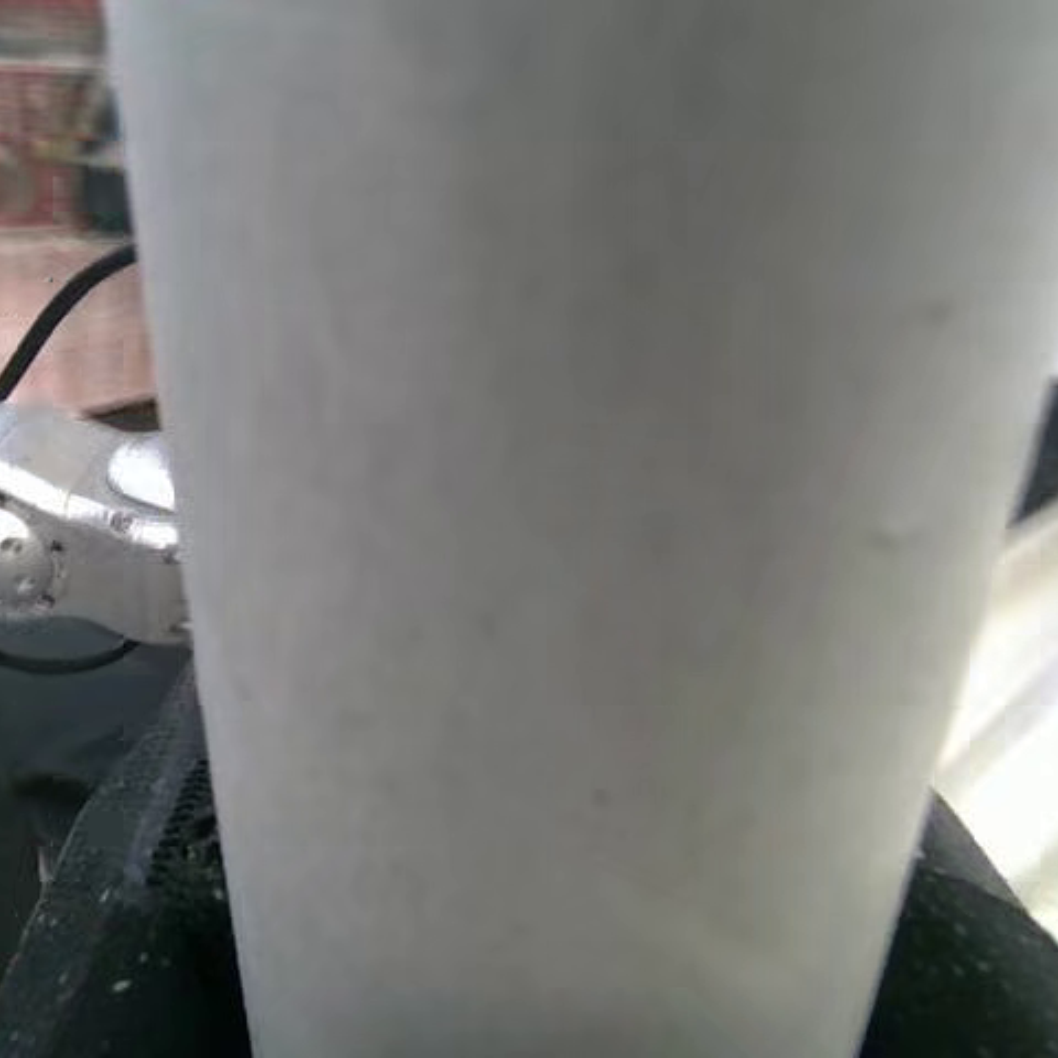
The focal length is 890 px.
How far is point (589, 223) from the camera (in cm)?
4.0
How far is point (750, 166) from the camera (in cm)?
3.9
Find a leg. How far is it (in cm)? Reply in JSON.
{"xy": [583, 508], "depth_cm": 4.5}
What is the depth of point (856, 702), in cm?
5.2
